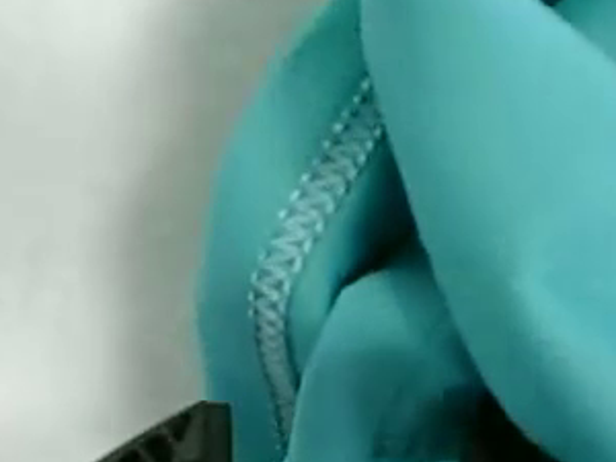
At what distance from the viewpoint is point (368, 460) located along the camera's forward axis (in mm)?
128

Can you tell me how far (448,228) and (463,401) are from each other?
0.027 meters

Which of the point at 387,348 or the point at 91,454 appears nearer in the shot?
the point at 387,348

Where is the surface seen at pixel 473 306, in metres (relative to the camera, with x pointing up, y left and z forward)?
(-0.009, -0.020, 0.115)

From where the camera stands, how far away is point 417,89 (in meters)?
0.113

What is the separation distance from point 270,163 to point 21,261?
0.153 ft

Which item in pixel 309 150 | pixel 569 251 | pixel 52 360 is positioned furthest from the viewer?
pixel 52 360

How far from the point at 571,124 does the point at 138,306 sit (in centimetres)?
7.6

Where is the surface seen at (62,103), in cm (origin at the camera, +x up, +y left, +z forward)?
(2.0, 3.8, 14.6)

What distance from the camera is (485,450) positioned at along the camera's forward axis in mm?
115

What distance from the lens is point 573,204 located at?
110 millimetres

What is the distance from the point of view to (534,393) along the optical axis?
11.1 cm

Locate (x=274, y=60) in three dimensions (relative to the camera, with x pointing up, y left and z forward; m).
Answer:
(0.026, 0.005, 0.146)

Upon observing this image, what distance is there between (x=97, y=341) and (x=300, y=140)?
50mm

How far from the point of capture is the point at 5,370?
15.4cm

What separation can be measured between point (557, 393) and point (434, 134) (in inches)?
1.33

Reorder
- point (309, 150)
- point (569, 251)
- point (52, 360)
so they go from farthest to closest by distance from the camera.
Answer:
point (52, 360)
point (309, 150)
point (569, 251)

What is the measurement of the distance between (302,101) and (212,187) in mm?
24

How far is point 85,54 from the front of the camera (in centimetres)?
14.4

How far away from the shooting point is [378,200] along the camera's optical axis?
0.132 m

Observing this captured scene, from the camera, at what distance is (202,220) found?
149mm

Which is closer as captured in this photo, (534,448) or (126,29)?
(534,448)

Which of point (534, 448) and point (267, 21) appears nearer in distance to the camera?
point (534, 448)
